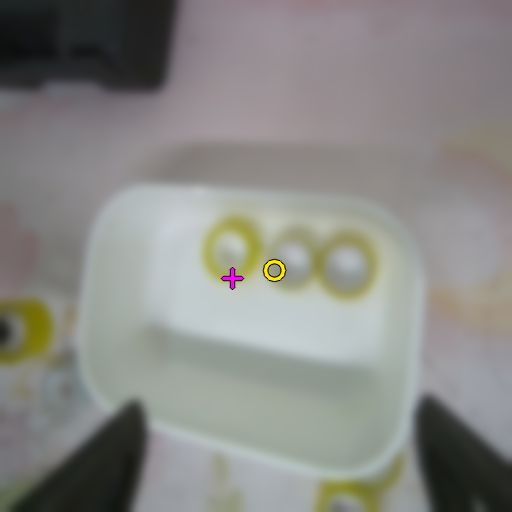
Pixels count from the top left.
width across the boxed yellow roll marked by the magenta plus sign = 51mm
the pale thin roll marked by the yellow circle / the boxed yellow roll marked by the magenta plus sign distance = 36mm
